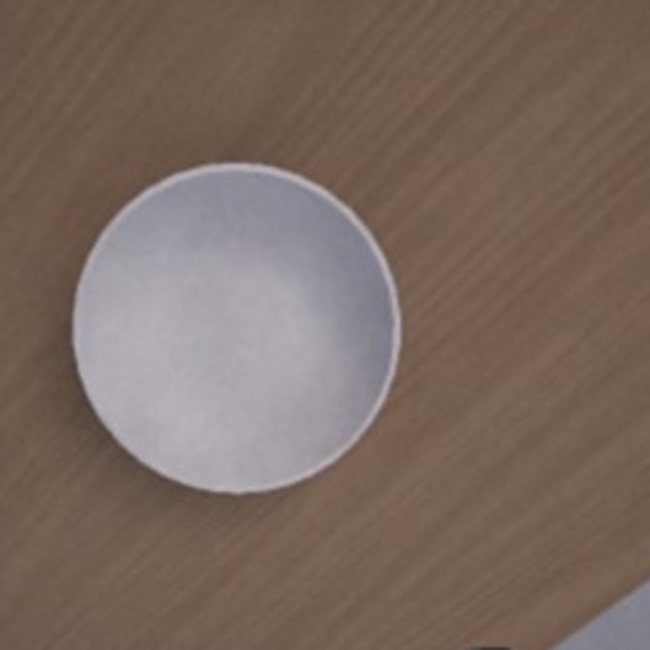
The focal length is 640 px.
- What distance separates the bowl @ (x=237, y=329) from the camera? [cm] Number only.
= 38.8
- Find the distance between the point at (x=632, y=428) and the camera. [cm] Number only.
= 43.7
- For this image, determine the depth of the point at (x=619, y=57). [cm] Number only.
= 39.8
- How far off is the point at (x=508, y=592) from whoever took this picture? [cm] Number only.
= 44.7
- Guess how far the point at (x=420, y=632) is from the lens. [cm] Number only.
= 44.4
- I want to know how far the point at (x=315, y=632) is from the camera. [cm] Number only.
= 43.3
